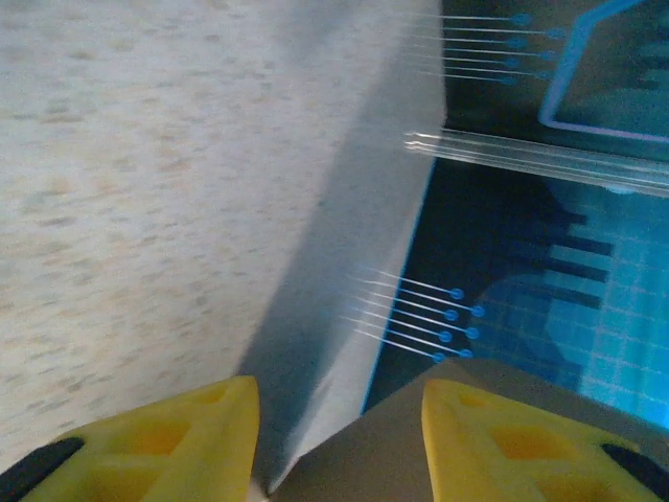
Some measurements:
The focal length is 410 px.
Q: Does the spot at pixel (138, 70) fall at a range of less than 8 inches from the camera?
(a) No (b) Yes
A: b
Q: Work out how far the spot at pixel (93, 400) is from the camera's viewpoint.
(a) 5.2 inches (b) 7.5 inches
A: a
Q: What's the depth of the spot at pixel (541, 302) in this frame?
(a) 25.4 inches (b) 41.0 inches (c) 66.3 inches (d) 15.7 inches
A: a
